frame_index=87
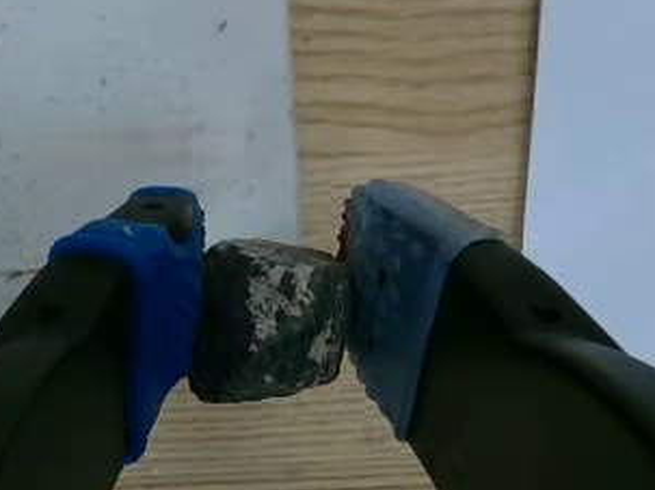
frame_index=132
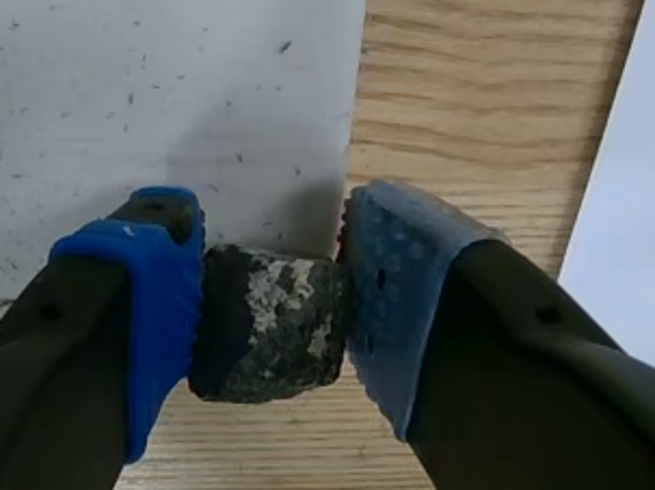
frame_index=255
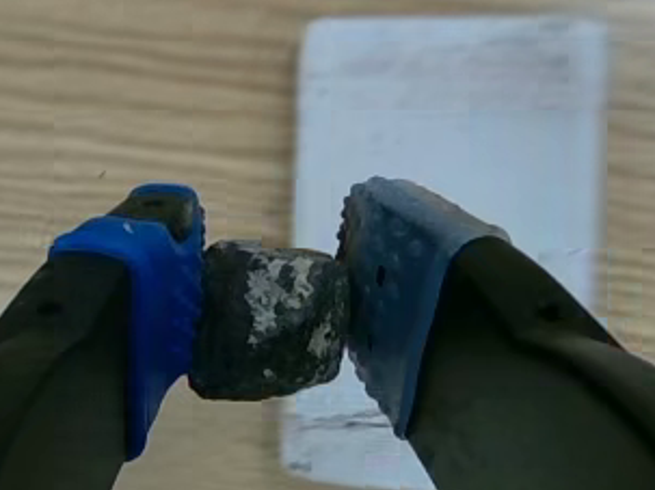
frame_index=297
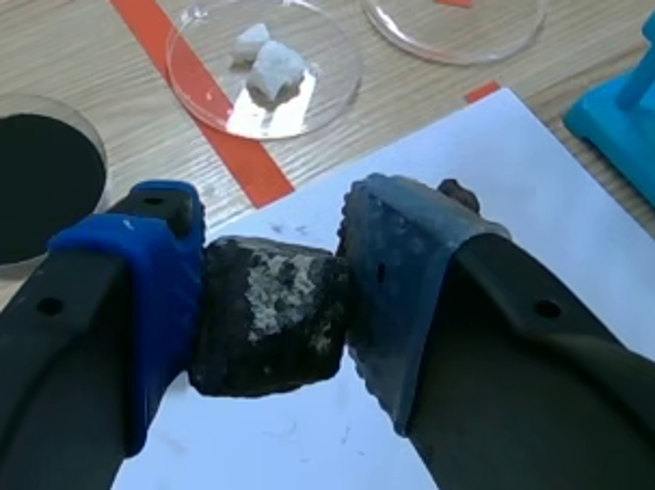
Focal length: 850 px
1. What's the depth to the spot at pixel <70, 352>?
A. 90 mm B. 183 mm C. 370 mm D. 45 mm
A
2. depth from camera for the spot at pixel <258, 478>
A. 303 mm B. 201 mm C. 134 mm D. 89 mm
A
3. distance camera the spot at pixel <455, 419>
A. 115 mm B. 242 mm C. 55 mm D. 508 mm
A
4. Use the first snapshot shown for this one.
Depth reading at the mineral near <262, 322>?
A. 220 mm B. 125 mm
B
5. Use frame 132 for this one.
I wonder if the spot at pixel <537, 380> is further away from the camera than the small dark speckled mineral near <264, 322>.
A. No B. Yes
A
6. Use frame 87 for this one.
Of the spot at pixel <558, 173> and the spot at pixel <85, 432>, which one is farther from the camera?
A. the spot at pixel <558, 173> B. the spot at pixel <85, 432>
A
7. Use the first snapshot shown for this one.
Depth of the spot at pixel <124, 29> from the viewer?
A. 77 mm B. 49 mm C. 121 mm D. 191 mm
C
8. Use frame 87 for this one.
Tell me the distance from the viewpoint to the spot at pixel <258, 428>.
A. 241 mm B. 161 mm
B
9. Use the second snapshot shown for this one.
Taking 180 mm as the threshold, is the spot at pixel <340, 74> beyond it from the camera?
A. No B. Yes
A
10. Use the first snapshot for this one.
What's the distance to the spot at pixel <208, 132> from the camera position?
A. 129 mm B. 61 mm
A
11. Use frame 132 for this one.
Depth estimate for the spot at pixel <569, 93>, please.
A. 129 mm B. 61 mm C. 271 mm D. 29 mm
A
